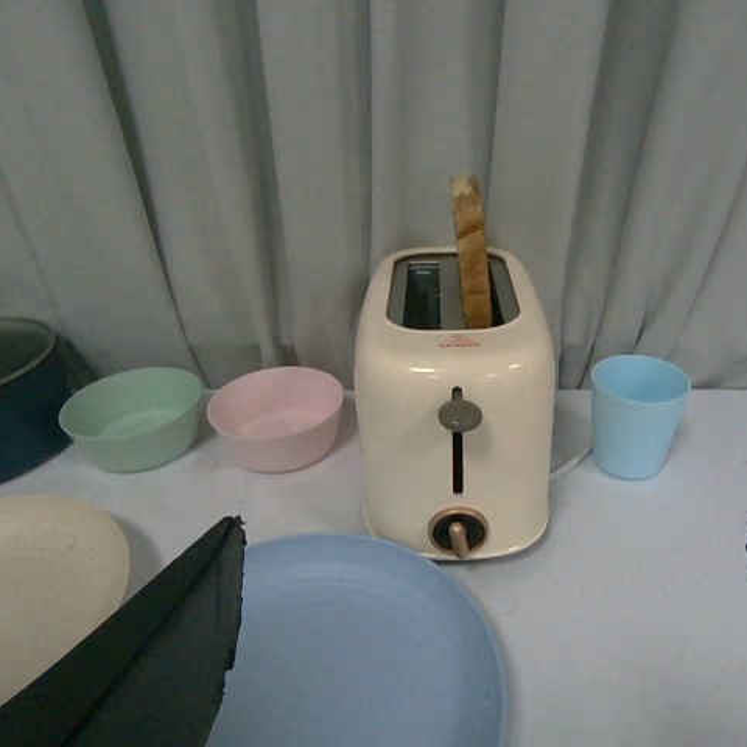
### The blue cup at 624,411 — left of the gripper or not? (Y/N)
N

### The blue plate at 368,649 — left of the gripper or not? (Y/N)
Y

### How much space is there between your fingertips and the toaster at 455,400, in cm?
The toaster at 455,400 is 25.7 cm away.

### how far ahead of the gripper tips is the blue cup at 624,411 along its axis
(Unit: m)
Something like 0.322 m.

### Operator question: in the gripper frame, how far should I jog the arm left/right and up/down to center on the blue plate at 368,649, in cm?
You'd move 4.2 cm to the left and 25.8 cm down.

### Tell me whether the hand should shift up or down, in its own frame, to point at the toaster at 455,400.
In the gripper's frame, the vertical direction toward the toaster at 455,400 is down.

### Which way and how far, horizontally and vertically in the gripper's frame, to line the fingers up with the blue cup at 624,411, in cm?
To center the blue cup at 624,411 on the tool axis, the gripper moves 14.5 cm to the right and 18.7 cm down.

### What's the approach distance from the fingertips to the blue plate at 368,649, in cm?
Estimated 16.6 cm.

